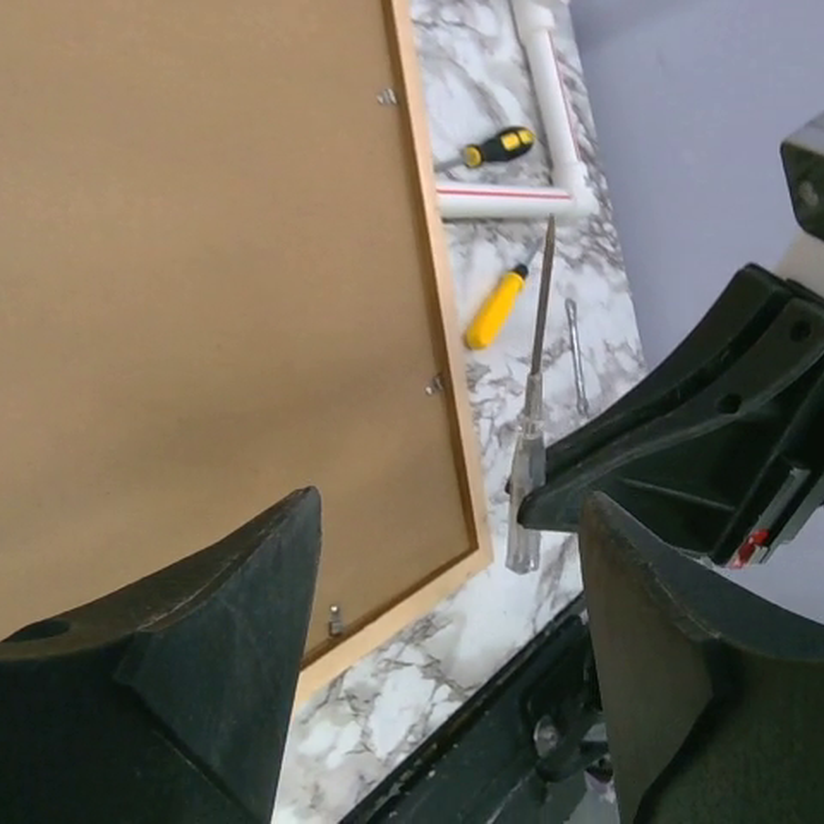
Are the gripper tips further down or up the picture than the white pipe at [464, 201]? Down
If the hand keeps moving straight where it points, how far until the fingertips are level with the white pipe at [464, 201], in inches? 13.4
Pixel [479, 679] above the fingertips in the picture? No
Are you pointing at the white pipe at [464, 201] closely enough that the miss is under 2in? No
